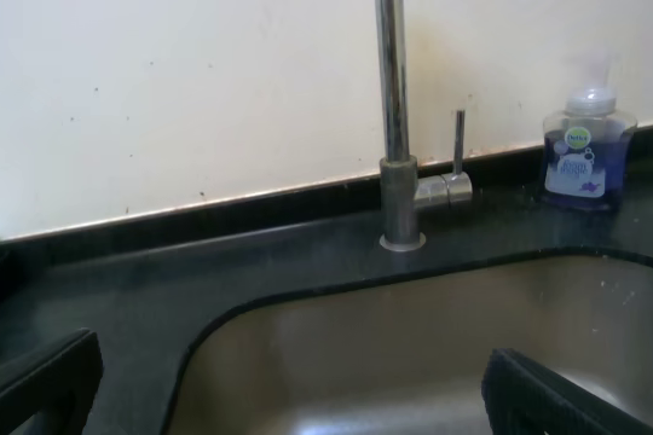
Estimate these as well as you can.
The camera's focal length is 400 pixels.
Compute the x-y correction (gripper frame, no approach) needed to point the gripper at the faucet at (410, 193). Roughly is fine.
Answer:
Shift 4 in to the right and 3 in down.
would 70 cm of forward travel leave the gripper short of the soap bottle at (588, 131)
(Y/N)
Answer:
N
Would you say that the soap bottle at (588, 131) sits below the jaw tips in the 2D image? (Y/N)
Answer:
N.
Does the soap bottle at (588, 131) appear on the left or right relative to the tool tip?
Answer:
Right, as far as I can tell.
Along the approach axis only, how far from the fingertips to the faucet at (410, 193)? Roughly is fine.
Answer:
Around 11 in forward.
